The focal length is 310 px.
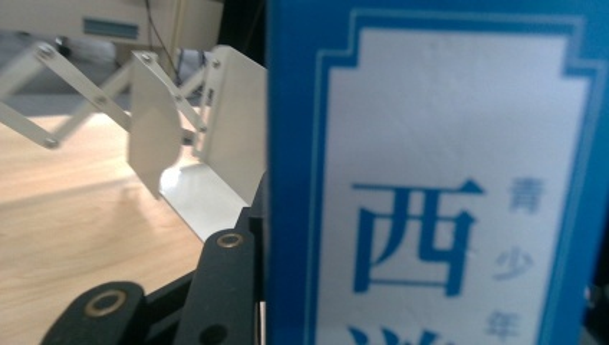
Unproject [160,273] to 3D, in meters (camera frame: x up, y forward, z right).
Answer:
(-0.096, 0.293, -0.137)

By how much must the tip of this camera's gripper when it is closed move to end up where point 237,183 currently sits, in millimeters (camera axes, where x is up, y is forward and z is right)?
(-7, 301, -99)

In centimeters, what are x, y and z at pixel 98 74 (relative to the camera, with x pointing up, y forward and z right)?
(57.2, 179.2, -119.9)

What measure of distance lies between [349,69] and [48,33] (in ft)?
5.426

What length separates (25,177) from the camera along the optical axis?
0.322 m

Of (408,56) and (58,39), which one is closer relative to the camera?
(408,56)

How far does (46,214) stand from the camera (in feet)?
0.980

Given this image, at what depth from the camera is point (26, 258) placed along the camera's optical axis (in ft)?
0.857

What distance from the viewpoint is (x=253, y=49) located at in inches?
60.01

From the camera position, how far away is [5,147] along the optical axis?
344 millimetres

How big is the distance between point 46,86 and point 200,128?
5.403 feet

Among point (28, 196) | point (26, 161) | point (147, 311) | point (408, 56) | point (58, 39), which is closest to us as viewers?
point (408, 56)

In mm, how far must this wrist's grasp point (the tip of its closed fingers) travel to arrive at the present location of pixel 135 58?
276

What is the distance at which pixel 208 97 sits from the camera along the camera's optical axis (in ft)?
1.298

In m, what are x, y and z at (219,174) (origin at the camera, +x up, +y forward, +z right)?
(-0.003, 0.436, -0.120)

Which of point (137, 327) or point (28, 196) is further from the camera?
point (28, 196)

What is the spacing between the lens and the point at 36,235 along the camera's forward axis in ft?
0.917

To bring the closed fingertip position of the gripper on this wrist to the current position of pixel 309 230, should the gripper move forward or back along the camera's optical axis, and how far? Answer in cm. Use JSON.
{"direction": "back", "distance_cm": 6.0}

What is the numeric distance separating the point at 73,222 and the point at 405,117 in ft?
1.169

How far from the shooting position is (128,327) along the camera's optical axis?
0.197ft

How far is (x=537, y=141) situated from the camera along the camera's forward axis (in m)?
0.047

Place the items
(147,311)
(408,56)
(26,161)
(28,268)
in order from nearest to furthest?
(408,56)
(147,311)
(28,268)
(26,161)

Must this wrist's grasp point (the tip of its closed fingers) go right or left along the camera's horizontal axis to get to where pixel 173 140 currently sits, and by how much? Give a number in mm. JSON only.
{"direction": "left", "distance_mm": 132}

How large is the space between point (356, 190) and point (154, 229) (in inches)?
13.11

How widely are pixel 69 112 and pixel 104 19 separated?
0.460m

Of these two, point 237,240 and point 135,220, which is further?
point 135,220

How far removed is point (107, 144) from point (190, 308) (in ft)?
1.401
